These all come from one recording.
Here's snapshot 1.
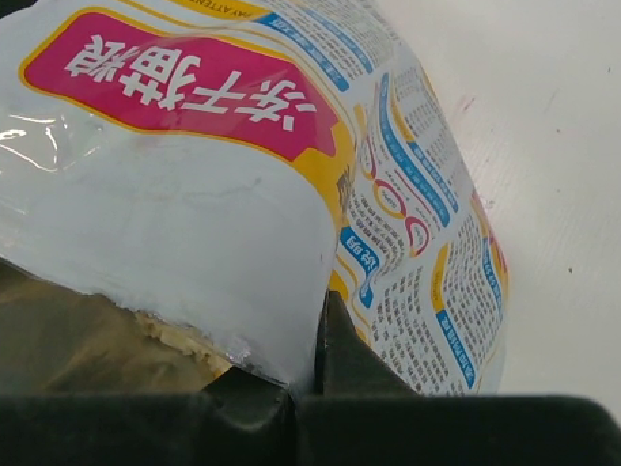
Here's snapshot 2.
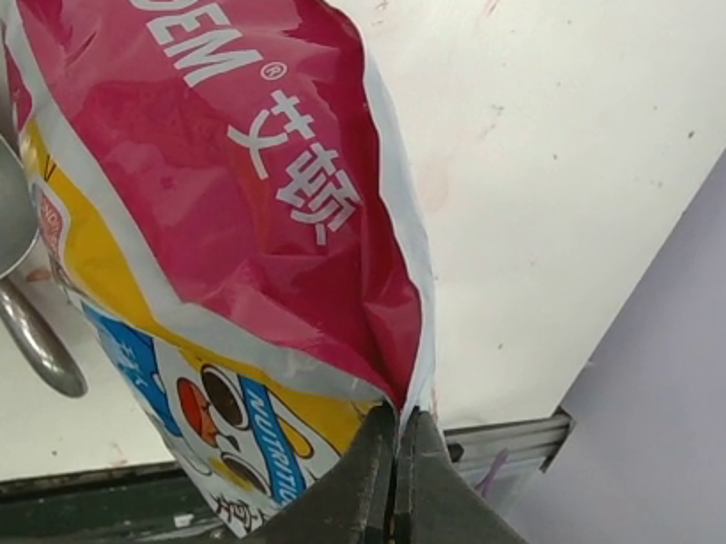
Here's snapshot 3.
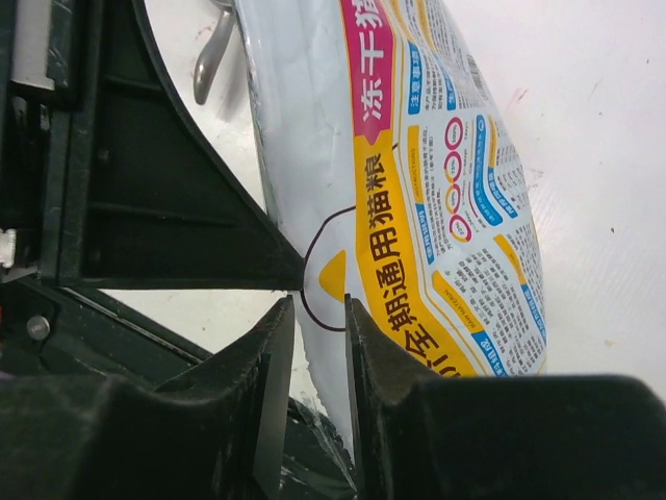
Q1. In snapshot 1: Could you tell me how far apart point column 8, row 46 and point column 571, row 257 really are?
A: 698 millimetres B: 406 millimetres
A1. B: 406 millimetres

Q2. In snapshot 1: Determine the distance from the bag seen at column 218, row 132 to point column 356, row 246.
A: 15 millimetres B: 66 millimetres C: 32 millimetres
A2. B: 66 millimetres

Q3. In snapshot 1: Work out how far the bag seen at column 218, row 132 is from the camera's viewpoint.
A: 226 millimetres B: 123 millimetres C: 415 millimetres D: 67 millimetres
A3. B: 123 millimetres

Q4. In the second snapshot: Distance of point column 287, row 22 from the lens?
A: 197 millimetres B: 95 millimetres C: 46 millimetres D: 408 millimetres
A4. A: 197 millimetres

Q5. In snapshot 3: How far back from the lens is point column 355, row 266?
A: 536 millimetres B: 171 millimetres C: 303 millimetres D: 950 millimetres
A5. B: 171 millimetres

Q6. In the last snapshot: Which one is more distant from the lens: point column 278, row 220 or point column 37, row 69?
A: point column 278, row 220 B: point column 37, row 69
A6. A: point column 278, row 220

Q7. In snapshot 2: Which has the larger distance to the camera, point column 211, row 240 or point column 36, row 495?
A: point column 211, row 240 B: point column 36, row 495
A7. B: point column 36, row 495

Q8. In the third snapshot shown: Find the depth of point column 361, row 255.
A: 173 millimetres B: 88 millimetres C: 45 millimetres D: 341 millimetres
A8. A: 173 millimetres

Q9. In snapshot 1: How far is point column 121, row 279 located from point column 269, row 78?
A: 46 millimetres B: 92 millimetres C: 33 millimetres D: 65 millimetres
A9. D: 65 millimetres

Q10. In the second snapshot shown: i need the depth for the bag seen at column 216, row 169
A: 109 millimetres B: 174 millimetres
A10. B: 174 millimetres

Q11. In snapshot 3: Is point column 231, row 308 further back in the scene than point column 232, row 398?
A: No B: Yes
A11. B: Yes

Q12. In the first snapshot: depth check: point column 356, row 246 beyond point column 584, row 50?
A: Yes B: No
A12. B: No

